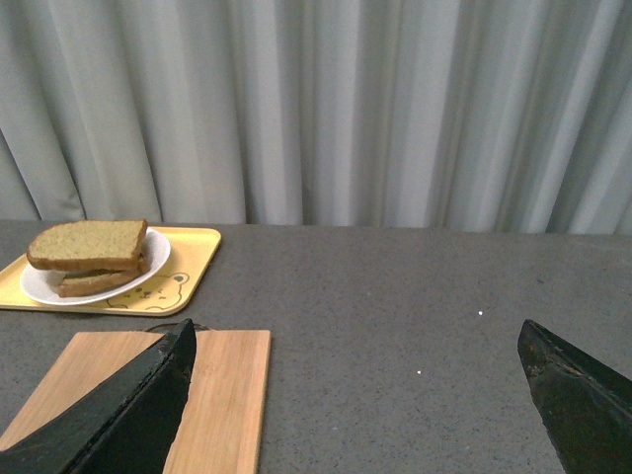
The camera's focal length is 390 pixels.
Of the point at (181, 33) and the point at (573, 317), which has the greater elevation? The point at (181, 33)
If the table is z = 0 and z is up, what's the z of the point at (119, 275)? 1.6in
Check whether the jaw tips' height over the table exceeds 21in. No
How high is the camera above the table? 13.7in
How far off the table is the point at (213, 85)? 10.2in
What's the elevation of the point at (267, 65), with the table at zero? 11.3in
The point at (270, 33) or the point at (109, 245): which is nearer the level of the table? The point at (109, 245)
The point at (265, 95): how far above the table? 9.5in
